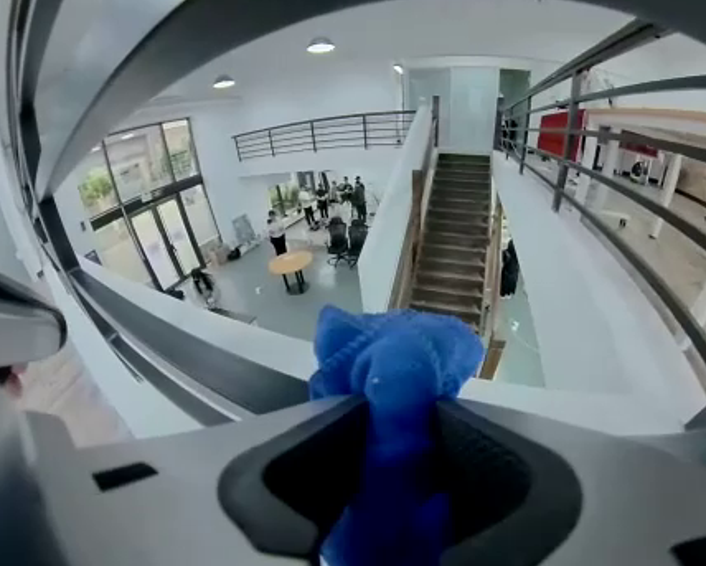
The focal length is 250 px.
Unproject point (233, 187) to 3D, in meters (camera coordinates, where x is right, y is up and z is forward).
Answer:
(-4.073, 3.131, 7.818)

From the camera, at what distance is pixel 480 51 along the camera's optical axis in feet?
11.52

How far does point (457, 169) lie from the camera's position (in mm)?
4692

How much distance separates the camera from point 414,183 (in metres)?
3.84

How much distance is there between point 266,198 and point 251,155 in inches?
77.65

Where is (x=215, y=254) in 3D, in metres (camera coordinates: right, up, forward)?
(-4.331, 0.841, 7.482)

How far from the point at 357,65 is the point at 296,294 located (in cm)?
584.0

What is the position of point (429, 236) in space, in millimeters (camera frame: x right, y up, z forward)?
(1382, 847, 4306)

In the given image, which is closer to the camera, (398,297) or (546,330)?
(546,330)

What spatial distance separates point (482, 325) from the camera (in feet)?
11.19

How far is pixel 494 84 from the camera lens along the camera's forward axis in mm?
4859

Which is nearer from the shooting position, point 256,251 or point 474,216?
point 474,216

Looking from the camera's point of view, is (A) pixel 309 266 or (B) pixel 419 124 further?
(A) pixel 309 266

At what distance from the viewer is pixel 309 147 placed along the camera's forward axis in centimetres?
648.6

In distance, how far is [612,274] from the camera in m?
0.64

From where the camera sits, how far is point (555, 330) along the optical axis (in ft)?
2.75

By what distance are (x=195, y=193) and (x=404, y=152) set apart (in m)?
6.64

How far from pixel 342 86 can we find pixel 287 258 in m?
4.57

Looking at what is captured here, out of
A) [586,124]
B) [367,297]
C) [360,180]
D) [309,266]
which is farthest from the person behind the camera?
[360,180]

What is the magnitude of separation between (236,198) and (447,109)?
722.8cm

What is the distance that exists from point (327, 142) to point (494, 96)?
4.77 metres

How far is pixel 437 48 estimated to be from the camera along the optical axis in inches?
151.36

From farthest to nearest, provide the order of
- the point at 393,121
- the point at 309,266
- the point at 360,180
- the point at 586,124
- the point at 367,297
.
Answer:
the point at 360,180, the point at 309,266, the point at 393,121, the point at 367,297, the point at 586,124
